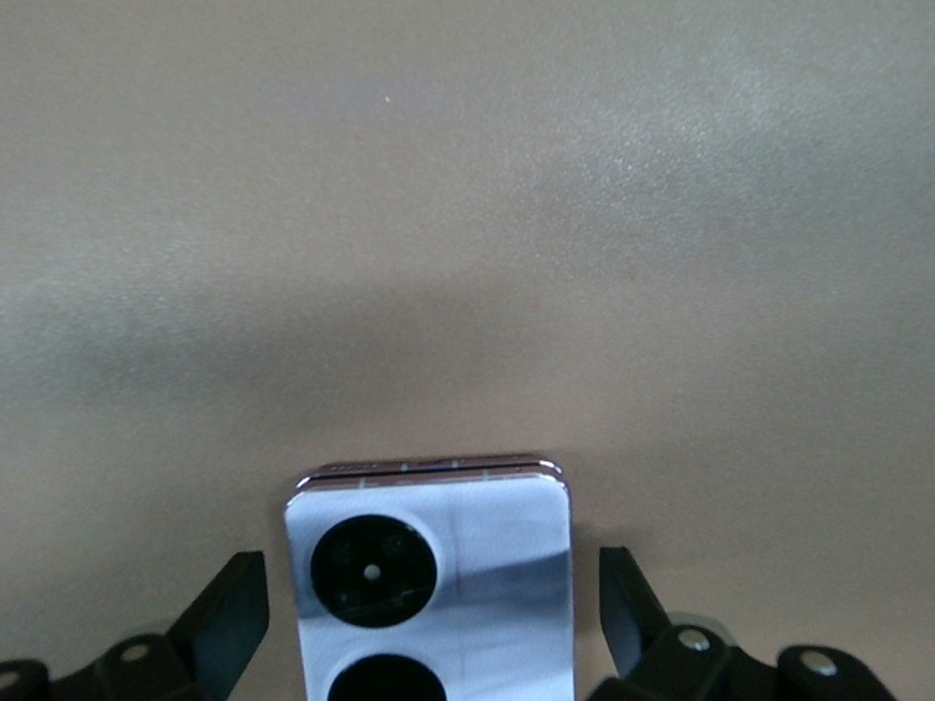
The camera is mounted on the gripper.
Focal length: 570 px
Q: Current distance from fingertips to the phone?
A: That's about 2 centimeters.
